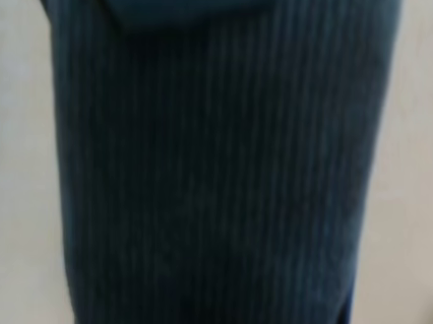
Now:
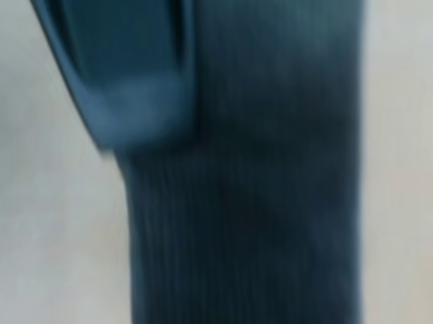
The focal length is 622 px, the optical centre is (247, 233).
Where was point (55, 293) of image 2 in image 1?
out of view
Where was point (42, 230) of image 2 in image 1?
out of view
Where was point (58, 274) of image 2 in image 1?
out of view
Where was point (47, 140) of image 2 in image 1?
out of view
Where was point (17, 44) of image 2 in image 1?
out of view
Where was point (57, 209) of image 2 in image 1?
out of view
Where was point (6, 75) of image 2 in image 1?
out of view
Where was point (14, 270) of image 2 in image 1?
out of view
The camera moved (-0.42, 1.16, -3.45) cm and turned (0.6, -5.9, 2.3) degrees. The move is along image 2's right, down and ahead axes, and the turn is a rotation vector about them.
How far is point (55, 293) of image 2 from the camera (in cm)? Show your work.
In image 1: out of view, so can't triangulate
Estimated depth ~ 43.9 cm
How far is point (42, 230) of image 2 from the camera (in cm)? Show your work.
In image 1: out of view, so can't triangulate
Estimated depth ~ 45.5 cm
